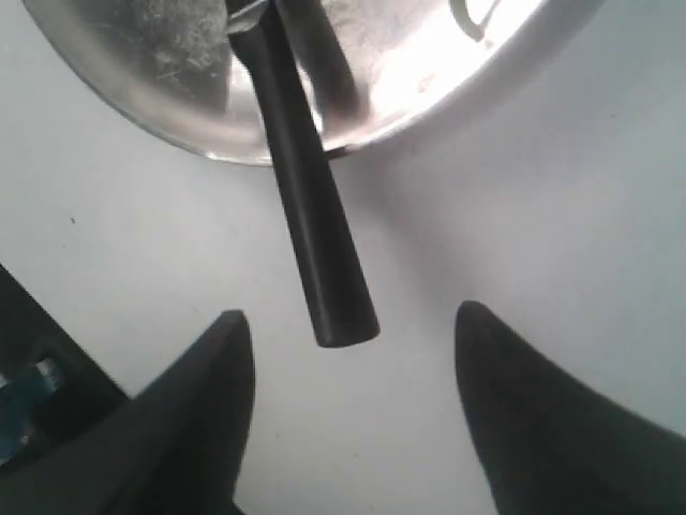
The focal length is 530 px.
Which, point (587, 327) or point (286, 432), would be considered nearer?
point (587, 327)

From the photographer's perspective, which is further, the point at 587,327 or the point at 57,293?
the point at 57,293

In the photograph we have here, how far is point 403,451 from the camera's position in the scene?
0.707ft

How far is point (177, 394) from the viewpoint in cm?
8.5

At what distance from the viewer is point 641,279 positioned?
6.41 inches

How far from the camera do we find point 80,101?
25.9 centimetres

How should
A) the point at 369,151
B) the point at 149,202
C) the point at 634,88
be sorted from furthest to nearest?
the point at 149,202, the point at 369,151, the point at 634,88

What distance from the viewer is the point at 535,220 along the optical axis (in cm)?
17.3

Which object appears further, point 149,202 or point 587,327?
point 149,202

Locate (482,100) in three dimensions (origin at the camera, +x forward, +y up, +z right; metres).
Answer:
(0.173, 0.043, 0.046)

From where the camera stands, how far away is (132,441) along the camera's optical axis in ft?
0.241

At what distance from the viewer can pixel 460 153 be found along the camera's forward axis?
0.180 m

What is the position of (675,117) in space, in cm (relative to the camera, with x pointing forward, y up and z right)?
(15.1, 3.3, 9.4)

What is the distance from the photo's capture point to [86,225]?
278 mm

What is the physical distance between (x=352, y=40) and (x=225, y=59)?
5.5 cm

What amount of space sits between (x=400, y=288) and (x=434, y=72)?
0.079m

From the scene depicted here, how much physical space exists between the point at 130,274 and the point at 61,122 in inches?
3.29

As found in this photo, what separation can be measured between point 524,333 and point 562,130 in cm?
6.9

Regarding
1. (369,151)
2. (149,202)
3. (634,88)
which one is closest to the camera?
(634,88)

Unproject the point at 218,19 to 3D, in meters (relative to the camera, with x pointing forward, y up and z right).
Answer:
(0.206, 0.083, -0.048)

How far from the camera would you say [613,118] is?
15.7cm

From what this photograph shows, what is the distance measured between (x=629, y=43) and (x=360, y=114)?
3.28 inches

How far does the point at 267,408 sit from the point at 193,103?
14.0cm
